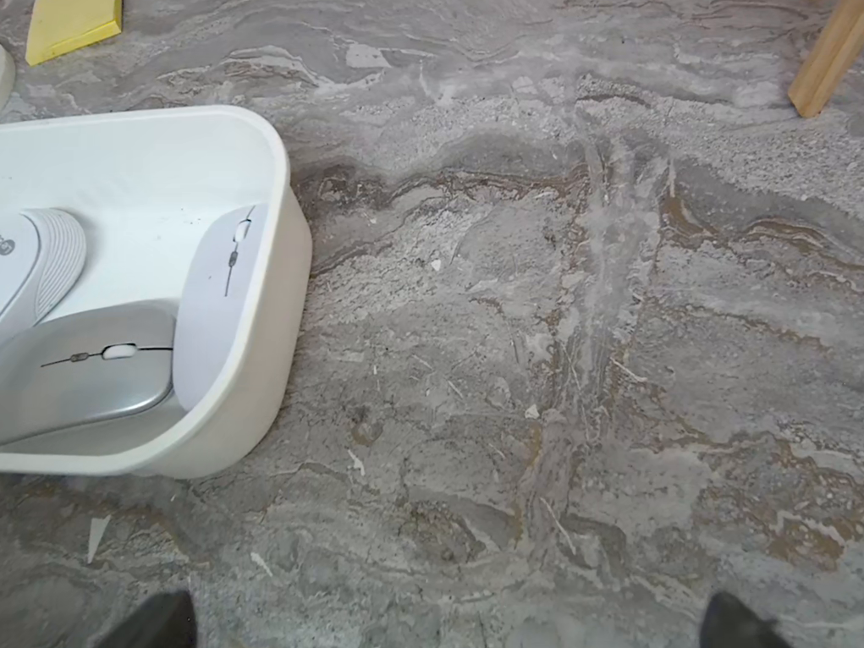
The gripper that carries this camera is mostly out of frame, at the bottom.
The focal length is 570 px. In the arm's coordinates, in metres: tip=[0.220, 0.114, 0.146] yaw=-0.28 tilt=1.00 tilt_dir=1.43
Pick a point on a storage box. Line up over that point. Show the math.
Storage box: pixel (263, 396)
Where the gripper would land: (528, 637)
Offset right in the image: about -0.103 m
Offset up in the image: about 0.083 m
Image right, in the arm's axes = (cos(yaw), sin(yaw)) = (cos(-0.28), sin(-0.28)) = (0.961, -0.276)
Image up, in the arm's axes = (-sin(yaw), cos(yaw)) = (0.276, 0.961)
Move = offset right * image right + offset up * image up = -0.103 * (0.961, -0.276) + 0.083 * (0.276, 0.961) = (-0.076, 0.108) m
New position = tip + move = (0.220, 0.114) + (-0.076, 0.108) = (0.144, 0.222) m
Distance to move = sqrt((-0.076)^2 + 0.108^2) = 0.132 m
Lined up before the move (within 0.02 m)? 0.132 >= 0.02, so no
